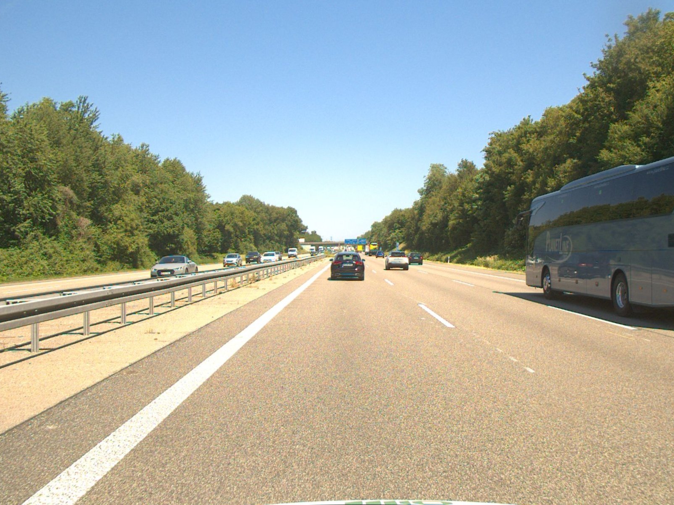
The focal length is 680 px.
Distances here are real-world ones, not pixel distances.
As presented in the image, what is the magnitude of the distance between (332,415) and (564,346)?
19.2 ft

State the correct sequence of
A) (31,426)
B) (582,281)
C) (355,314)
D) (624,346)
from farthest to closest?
1. (582,281)
2. (355,314)
3. (624,346)
4. (31,426)

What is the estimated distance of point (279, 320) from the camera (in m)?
14.3

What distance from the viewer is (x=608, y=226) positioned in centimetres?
1733

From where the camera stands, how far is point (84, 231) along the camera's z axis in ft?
238

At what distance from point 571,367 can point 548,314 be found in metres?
7.80

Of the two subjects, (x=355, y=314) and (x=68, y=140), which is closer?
(x=355, y=314)

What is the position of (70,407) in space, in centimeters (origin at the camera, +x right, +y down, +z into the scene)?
(-253, 141, 657)

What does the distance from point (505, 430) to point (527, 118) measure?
74.4 metres

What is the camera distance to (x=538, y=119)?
71224mm

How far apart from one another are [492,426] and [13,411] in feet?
14.1

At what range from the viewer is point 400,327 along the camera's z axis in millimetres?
13183

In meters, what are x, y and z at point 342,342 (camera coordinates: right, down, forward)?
(0.09, 1.40, 11.08)

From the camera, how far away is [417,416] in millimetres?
6112

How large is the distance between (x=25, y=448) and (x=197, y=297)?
52.7 feet

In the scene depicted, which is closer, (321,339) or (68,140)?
(321,339)

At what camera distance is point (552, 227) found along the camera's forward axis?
2209 cm

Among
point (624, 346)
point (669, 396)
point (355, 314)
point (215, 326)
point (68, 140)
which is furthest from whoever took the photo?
point (68, 140)

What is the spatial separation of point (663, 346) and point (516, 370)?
3611 mm

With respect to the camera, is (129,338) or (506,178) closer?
(129,338)

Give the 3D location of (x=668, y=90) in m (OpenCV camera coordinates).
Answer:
(18.58, -8.67, 37.43)

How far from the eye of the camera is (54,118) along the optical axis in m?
74.2

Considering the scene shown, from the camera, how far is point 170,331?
40.2 feet
